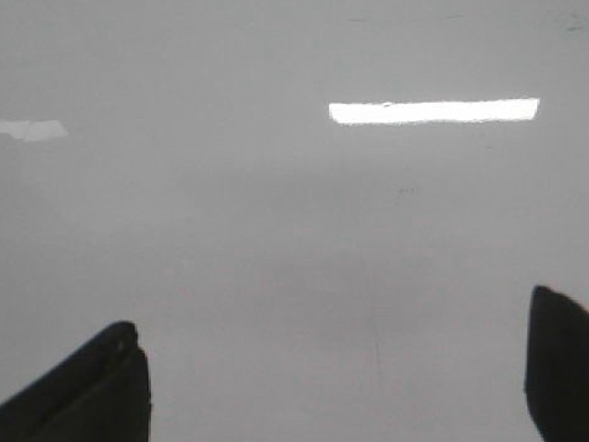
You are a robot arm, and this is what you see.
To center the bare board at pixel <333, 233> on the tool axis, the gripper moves 0.1 inches to the left and 3.1 inches down.
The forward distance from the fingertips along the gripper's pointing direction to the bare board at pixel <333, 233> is 9.2 inches.
